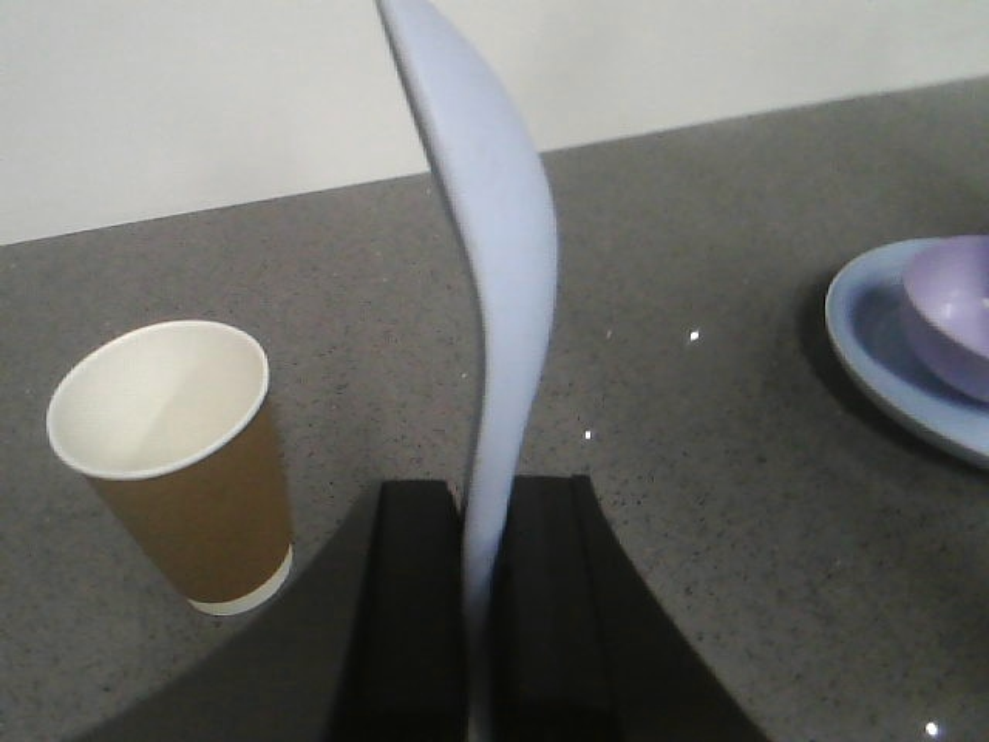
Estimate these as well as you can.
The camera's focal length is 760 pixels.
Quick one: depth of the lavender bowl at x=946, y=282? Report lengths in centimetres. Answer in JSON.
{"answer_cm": 50.7}
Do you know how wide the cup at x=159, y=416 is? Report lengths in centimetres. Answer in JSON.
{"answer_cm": 7.9}
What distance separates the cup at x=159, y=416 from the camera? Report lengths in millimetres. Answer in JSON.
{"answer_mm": 367}
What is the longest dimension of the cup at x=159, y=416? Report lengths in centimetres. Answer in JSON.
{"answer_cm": 13.5}
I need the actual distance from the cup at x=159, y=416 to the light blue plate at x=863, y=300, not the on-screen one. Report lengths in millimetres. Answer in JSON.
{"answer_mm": 442}
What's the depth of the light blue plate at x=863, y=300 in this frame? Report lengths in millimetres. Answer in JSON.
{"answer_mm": 518}
